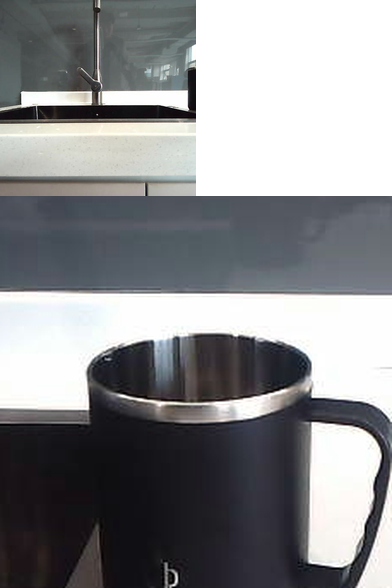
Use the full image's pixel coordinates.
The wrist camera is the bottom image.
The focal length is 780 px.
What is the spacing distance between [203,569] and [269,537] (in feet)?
0.083

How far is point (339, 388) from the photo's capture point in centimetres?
57.0

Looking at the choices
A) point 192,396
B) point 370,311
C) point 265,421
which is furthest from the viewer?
point 370,311

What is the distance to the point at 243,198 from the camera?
60.6 cm

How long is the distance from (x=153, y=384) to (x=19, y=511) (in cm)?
25.7

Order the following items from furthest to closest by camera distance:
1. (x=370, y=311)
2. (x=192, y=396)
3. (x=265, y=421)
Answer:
(x=370, y=311) → (x=192, y=396) → (x=265, y=421)

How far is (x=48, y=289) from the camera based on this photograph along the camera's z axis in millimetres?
649

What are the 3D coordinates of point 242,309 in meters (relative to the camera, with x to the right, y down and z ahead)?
(0.037, -0.066, 0.618)

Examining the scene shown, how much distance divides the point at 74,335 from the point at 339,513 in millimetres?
317

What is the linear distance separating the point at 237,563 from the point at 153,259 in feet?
1.321

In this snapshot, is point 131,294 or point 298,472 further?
point 131,294

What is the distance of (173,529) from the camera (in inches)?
10.33

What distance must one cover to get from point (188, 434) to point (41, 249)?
1.402 ft

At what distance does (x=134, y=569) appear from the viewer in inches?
10.93

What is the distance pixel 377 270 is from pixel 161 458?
16.20 inches

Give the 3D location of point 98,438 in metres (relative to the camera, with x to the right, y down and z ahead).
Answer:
(-0.033, 0.016, 0.273)

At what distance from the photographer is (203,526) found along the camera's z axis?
261 millimetres

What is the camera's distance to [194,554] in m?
0.264

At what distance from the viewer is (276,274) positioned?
2.049 feet

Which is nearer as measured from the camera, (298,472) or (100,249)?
(298,472)

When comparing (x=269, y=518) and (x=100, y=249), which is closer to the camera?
(x=269, y=518)

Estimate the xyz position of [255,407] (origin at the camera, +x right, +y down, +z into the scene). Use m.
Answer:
(0.019, 0.005, 0.248)

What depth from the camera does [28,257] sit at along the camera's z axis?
2.104 ft
